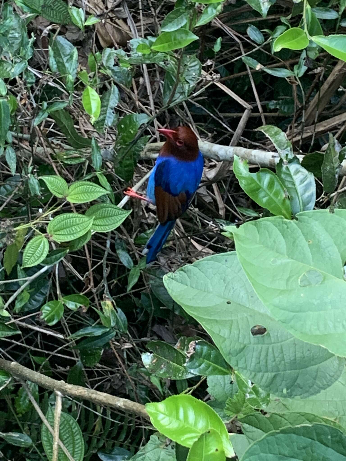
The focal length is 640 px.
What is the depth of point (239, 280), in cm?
87.9
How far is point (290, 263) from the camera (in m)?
0.819
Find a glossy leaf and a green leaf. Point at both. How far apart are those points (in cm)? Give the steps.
Glossy leaf: pixel (187, 420), depth ≈ 84.6 cm
Green leaf: pixel (263, 188), depth ≈ 93.9 cm
Offset in the image plane ≈ 33.3 cm
Depth offset = 93.9 - 84.6 = 9.3 cm
Total distance = sqrt(offset in the image plane^2 + depth offset^2) = sqrt(33.3^2 + 9.3^2) = 34.6 cm
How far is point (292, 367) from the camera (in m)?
0.845
